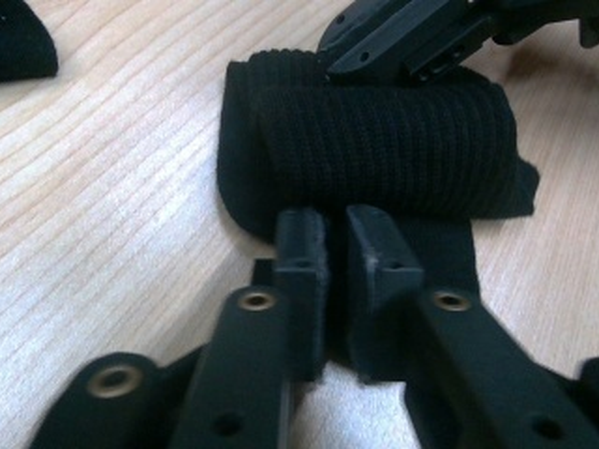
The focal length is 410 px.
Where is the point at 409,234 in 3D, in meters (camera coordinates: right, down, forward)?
(0.027, 0.003, 0.100)

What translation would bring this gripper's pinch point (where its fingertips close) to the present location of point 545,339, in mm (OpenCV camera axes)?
(64, 26, 5)

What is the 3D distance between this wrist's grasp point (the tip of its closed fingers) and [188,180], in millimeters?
45

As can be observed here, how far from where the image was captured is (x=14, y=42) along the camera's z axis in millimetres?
114

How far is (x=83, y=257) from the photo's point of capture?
0.329 feet

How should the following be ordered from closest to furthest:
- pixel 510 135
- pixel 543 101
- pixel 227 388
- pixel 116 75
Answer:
pixel 227 388
pixel 510 135
pixel 116 75
pixel 543 101

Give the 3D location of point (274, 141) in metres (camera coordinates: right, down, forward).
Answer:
(-0.006, -0.018, 0.089)

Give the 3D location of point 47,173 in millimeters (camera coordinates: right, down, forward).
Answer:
(-68, -14, 109)

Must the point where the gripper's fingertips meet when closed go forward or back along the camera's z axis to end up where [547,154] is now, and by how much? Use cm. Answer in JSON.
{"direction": "forward", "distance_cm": 4.4}

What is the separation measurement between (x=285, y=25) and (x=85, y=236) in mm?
111

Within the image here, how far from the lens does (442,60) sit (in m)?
0.115

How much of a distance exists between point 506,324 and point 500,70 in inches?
4.56

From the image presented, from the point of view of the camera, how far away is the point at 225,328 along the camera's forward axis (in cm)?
6.3

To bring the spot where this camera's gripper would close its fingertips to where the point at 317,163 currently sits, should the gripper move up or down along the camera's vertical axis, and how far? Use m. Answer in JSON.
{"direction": "up", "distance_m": 0.021}

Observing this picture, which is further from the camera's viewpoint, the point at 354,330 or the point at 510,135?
the point at 510,135

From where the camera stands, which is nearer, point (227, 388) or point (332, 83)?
point (227, 388)

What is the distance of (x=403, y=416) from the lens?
10.0 centimetres

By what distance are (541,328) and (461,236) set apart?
0.147 feet

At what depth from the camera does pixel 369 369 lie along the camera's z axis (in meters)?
0.080

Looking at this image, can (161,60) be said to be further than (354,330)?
Yes

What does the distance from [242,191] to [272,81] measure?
0.109 ft

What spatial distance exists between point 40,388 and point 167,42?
114 mm

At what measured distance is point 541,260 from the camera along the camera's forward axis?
0.433ft

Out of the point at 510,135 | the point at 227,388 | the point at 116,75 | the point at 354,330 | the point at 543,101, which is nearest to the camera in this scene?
the point at 227,388

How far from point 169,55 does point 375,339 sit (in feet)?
0.382

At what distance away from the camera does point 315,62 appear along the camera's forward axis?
116 mm

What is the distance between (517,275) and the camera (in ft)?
0.417
